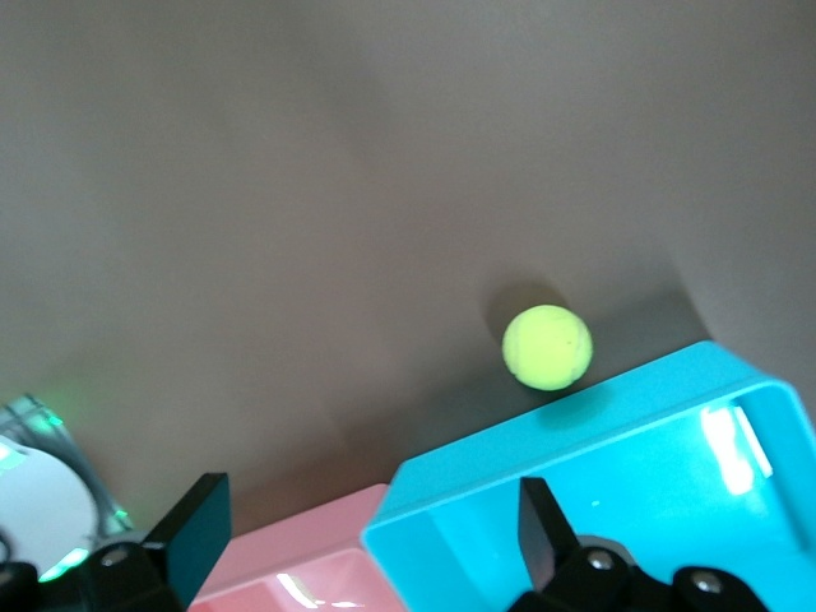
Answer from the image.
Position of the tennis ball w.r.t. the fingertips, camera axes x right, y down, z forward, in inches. [4.5, -1.3, 8.5]
